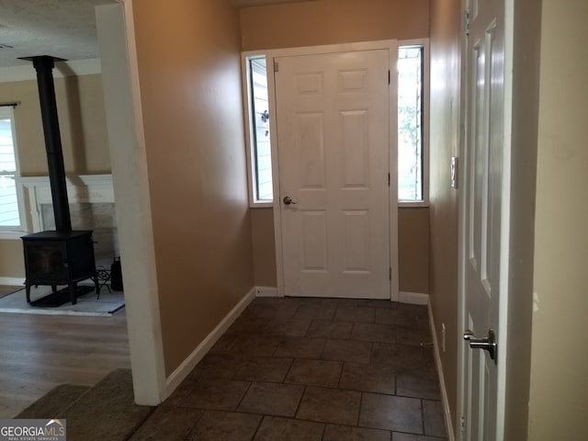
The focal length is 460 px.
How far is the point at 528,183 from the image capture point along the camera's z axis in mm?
747

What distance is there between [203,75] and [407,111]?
1.67 metres

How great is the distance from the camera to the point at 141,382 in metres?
2.47

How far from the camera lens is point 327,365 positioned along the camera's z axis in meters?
2.84

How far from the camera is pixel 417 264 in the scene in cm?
385

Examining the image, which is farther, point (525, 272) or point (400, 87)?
point (400, 87)

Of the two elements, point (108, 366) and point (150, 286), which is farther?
point (108, 366)

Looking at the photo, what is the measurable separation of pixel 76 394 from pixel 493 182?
101 inches

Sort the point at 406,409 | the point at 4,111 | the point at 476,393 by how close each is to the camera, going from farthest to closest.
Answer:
1. the point at 4,111
2. the point at 406,409
3. the point at 476,393

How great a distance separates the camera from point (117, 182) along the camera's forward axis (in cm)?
230

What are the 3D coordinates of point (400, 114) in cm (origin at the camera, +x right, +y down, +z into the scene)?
(87, -87, 374)

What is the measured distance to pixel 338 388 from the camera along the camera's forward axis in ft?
8.45

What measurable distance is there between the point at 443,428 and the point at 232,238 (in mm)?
2101

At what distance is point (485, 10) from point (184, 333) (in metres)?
2.35

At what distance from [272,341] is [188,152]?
4.67 ft

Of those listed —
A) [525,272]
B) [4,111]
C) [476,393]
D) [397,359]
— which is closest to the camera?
[525,272]

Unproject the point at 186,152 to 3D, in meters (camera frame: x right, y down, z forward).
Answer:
(-0.66, -0.42, 2.83)

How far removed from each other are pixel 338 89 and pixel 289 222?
1.21 meters

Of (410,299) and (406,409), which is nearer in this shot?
(406,409)

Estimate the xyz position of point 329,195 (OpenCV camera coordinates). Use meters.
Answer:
(0.30, -0.22, 3.92)

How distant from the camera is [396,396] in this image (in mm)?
2469

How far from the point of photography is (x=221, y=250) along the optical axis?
3.43 meters

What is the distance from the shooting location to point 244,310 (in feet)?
12.7
